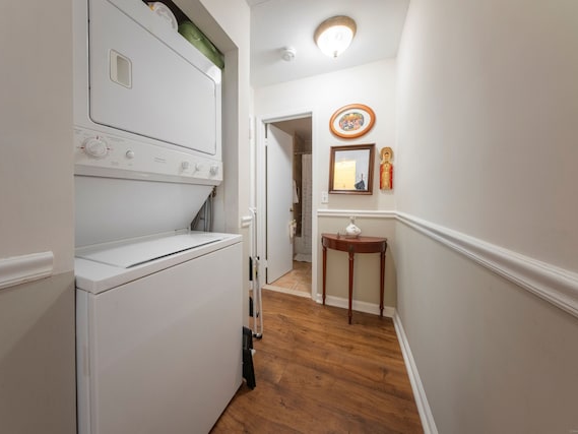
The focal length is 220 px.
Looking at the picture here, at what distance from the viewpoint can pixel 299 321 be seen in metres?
2.03

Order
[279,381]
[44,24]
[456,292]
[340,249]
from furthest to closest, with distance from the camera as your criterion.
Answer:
1. [340,249]
2. [279,381]
3. [456,292]
4. [44,24]

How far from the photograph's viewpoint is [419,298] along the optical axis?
134 centimetres

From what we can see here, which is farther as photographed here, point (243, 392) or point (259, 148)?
point (259, 148)

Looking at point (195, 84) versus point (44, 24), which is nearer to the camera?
point (44, 24)

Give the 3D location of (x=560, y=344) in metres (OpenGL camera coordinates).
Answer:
(0.48, -0.22, -0.42)

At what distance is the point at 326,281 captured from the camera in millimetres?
2384

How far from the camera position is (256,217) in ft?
8.53

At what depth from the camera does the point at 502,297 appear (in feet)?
1.89

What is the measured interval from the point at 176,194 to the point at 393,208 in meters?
1.89

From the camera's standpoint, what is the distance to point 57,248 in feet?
1.82

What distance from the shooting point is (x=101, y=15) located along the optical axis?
72 cm

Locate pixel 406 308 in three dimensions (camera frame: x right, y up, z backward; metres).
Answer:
(0.85, -0.66, -1.67)

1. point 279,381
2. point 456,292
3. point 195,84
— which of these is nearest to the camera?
point 456,292

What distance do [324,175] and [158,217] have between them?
5.52ft

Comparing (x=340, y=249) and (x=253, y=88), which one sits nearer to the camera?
(x=340, y=249)

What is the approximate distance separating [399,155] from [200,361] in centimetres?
203

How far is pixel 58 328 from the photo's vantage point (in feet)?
1.82

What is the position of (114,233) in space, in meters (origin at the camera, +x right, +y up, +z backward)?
(-0.76, -0.07, -0.94)

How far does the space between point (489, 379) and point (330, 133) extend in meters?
2.12

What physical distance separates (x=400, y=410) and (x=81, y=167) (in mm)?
1784

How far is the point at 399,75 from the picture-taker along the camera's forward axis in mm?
1932

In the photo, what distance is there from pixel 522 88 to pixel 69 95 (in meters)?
1.09
